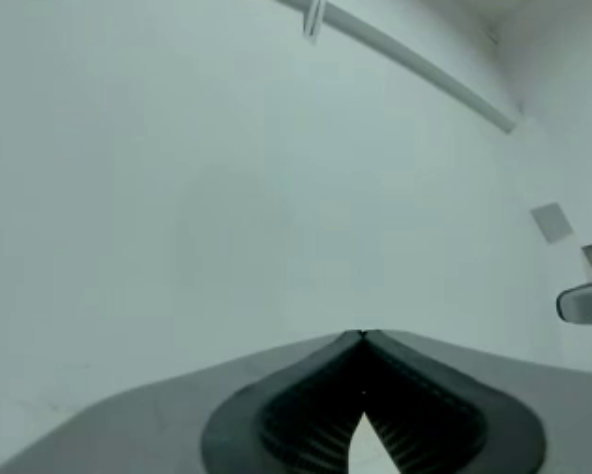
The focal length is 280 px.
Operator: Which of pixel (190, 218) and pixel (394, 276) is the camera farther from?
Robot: pixel (394, 276)
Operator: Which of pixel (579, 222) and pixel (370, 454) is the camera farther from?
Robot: pixel (579, 222)
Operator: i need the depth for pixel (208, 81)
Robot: 0.574 meters
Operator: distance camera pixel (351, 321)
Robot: 0.582 meters
